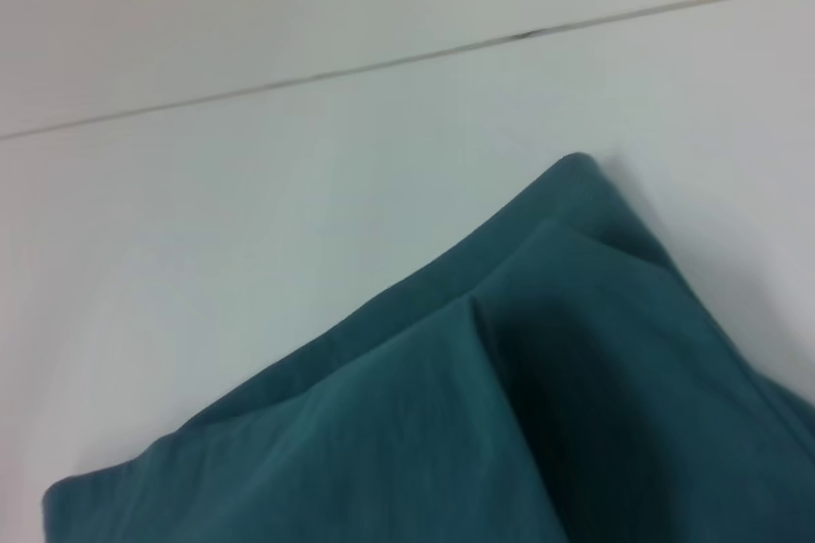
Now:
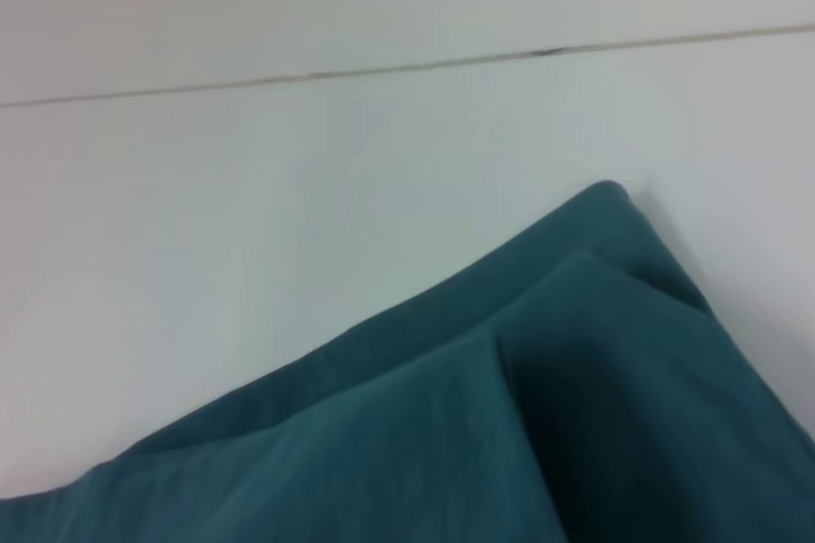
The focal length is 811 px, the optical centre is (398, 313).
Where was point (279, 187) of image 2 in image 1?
[296, 181]
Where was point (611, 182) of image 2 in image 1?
[580, 153]
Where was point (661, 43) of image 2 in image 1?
[625, 18]
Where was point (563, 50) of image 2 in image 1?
[538, 32]
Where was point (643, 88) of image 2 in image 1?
[611, 62]
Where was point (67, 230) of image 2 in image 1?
[116, 236]
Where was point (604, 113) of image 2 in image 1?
[577, 88]
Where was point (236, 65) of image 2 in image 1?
[251, 72]
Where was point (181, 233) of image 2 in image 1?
[214, 230]
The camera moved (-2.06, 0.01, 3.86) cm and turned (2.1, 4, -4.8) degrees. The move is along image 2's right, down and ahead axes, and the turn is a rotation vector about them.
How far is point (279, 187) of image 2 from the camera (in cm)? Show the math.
Match in image 1: (296, 181)
Lens distortion: small
Corrected for the turn = (296, 181) rotated by (-2.1, -4, 4.8) degrees = (249, 200)
Disparity in x = 249 - 279 = -30 px
Pixels from centre = 249 - 398 = -149 px
Depth = (focal length * move right - pixels from centre * move ahead) / disparity = (811 * (-2.06) - (-149) * 3.86) / (-30) = (-1670.66 - (-575.14)) / (-30) = -1095.52 / (-30) = 36.5 cm
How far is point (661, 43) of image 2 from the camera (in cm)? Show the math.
Match in image 1: (625, 18)
Lens distortion: small
Corrected for the turn = (625, 18) rotated by (-2.1, -4, 4.8) degrees = (585, 73)
Disparity in x = 585 - 661 = -76 px
Pixels from centre = 585 - 398 = 187 px
Depth = (focal length * move right - pixels from centre * move ahead) / disparity = (811 * (-2.06) - 187 * 3.86) / (-76) = (-1670.66 - 721.82) / (-76) = -2392.48 / (-76) = 31.5 cm
